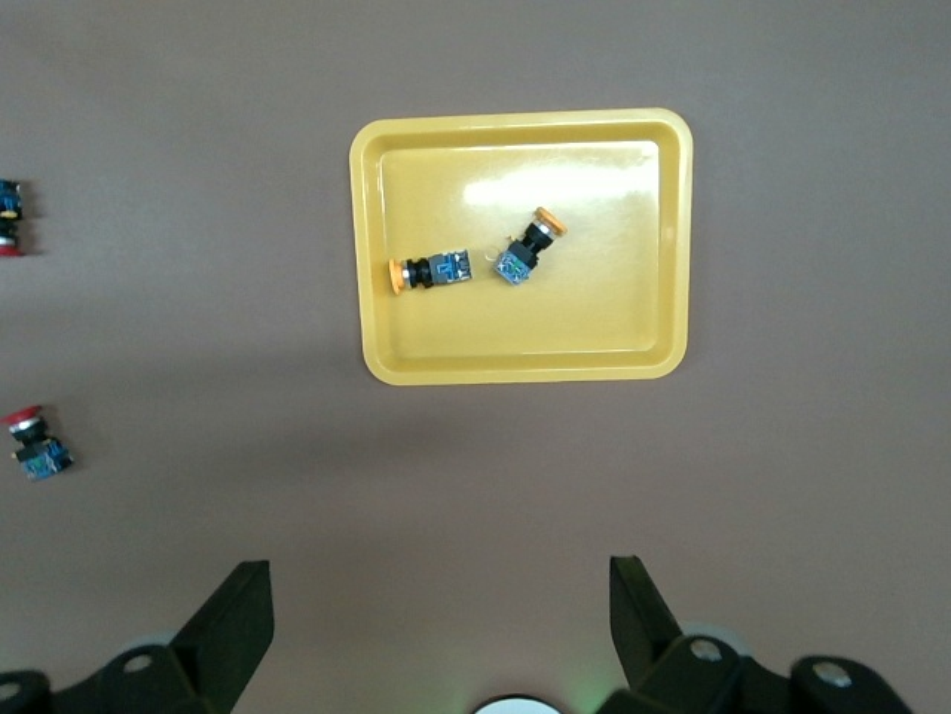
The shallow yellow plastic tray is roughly 335 millimeters across.
